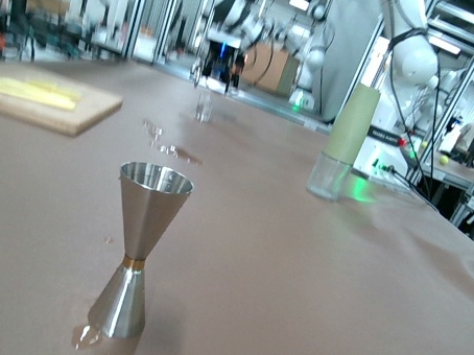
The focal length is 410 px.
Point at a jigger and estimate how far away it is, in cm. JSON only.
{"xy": [155, 191], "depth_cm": 23.6}
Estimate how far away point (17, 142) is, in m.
0.527
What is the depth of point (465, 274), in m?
0.711
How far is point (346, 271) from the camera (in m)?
0.531
